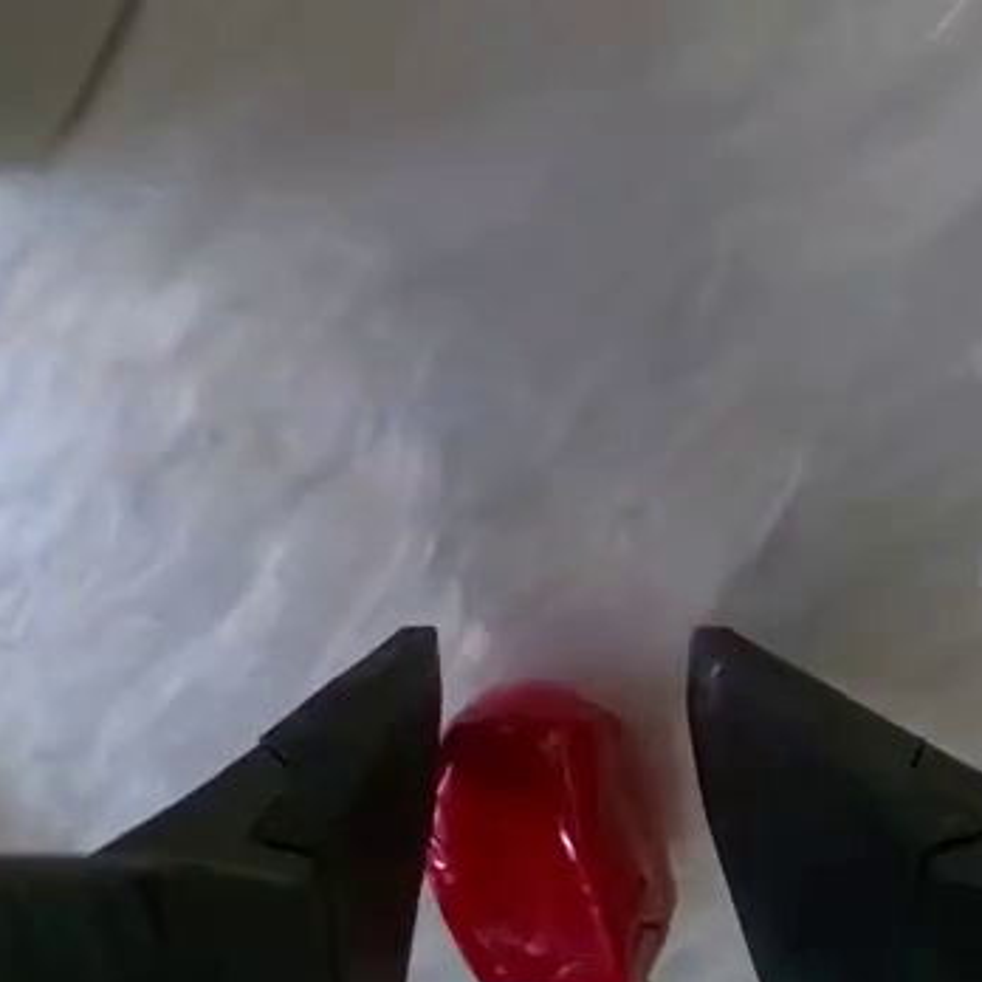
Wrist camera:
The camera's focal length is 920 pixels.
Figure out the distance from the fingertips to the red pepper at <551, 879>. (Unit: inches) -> Estimated at 1.0 in.
